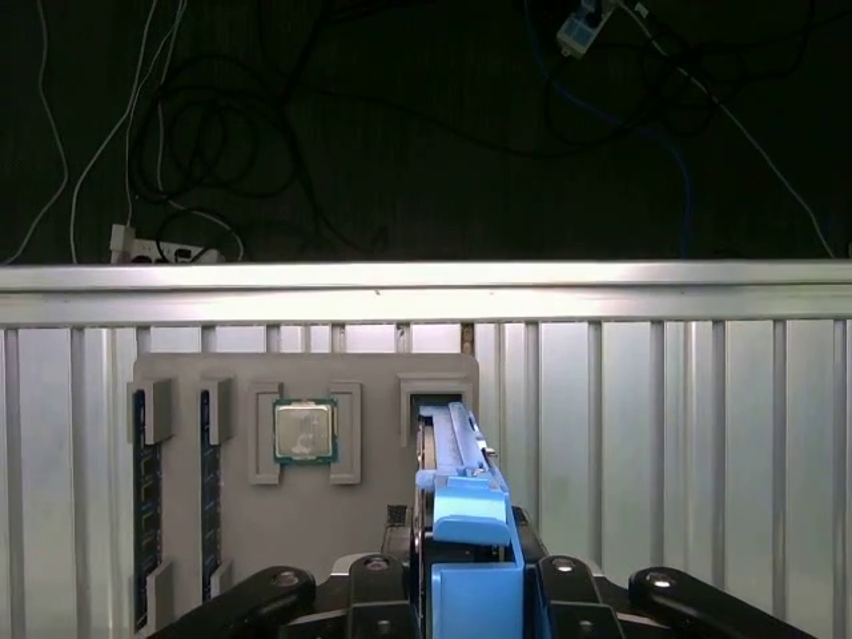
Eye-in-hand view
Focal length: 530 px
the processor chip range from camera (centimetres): 30.4
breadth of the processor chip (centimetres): 3.5
